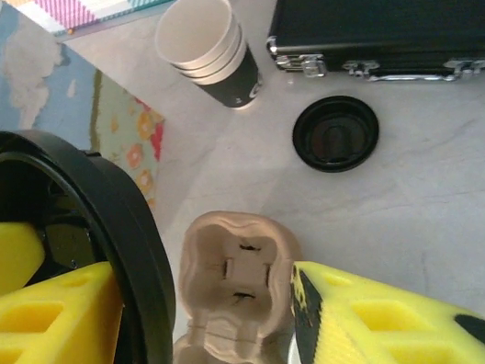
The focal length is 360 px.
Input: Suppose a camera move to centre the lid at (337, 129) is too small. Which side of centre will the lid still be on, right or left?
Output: right
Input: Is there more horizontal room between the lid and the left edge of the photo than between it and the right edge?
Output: yes
